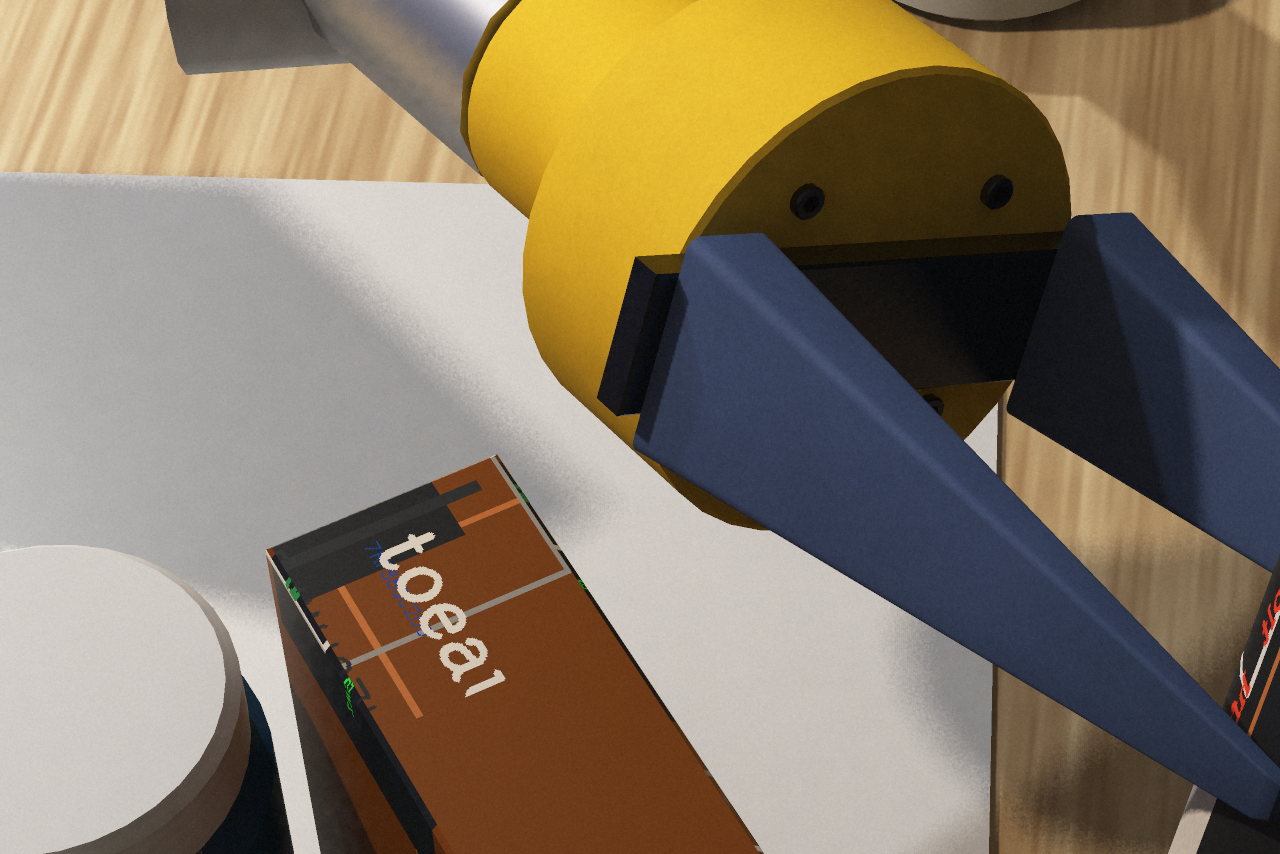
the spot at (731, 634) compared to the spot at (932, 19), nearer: the spot at (731, 634)
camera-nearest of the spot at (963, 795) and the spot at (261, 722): the spot at (261, 722)
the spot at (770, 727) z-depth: 69.7 cm
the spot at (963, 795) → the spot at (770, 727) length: 3.9 cm
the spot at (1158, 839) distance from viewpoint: 67.9 cm
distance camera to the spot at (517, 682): 49.4 cm
